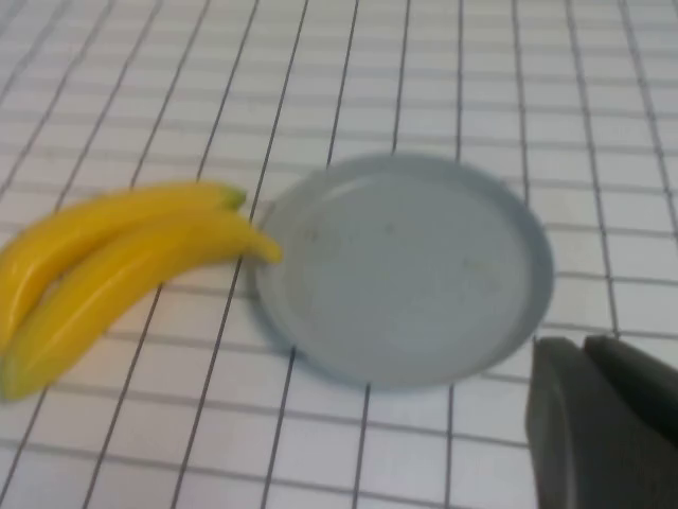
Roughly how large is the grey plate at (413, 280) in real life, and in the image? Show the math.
Real span ≈ 18.7 cm
Edge pixels: (256, 270), (552, 270)
Span in the image = 552 − 256 = 296 px
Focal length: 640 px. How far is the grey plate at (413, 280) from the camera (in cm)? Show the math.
Depth = focal length × real span ÷ span in the image = 640 × 18.7 ÷ 296 = 40.4 cm
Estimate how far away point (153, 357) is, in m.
0.40
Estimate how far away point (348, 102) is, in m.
0.53
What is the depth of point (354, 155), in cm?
49.4
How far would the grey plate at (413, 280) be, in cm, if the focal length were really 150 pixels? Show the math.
Depth = focal length × real span ÷ span in the image = 150 × 18.7 ÷ 296 = 9.5 cm
